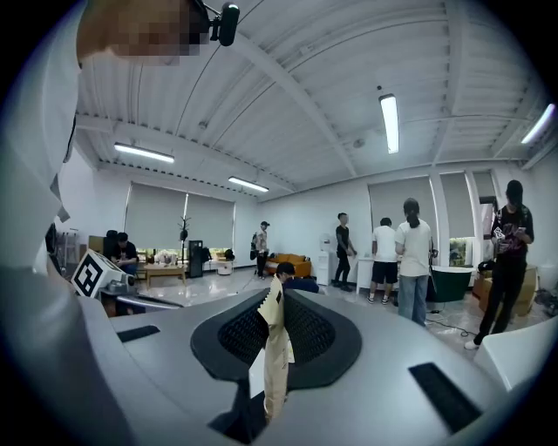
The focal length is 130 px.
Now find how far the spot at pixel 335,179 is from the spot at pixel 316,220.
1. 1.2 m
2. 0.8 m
1
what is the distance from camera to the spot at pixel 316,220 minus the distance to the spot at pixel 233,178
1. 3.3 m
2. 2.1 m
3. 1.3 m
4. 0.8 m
4
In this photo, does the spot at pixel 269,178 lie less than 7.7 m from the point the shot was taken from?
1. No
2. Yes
2
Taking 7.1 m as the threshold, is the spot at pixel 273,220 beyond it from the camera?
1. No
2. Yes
1
